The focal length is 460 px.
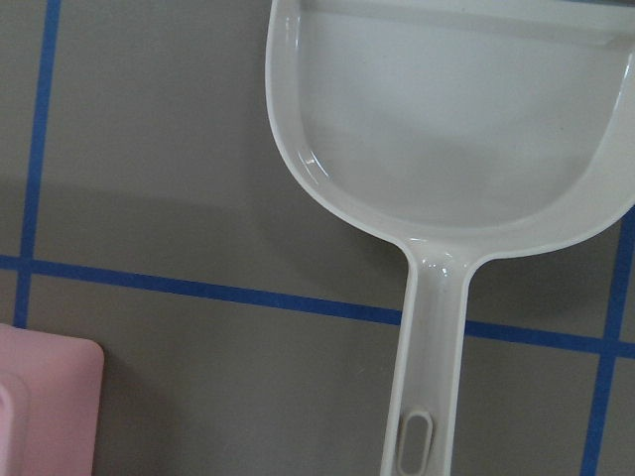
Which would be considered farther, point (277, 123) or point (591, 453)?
point (591, 453)

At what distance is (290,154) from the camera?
0.256m

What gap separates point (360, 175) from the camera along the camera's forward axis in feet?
0.978

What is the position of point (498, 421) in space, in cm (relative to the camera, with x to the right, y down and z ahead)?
(11.7, 11.8, 30.0)

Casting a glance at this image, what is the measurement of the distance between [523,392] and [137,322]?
260 mm

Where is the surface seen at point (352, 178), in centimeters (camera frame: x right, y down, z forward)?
(2.2, -4.0, 29.8)

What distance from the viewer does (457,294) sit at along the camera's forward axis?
0.234 meters

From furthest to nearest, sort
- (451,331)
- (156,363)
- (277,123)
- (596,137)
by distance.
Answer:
(156,363) > (596,137) > (277,123) > (451,331)

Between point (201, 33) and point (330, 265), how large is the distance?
0.174 m

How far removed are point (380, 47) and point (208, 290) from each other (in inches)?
7.62

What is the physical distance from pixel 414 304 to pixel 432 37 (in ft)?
0.561

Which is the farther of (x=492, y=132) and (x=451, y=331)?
(x=492, y=132)

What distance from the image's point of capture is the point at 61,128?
31.3 centimetres

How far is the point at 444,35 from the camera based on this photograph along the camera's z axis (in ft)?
0.950

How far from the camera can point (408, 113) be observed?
0.964ft

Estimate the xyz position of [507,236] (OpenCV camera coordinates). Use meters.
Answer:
(0.115, -0.003, 0.281)

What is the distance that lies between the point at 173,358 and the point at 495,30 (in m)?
0.299

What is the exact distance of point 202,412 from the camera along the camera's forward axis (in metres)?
0.315

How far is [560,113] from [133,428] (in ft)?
1.149

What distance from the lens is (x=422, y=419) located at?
0.229 m

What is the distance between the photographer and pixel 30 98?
0.313 m

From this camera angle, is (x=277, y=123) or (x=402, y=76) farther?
(x=402, y=76)

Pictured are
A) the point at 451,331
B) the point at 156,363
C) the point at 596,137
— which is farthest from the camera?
the point at 156,363
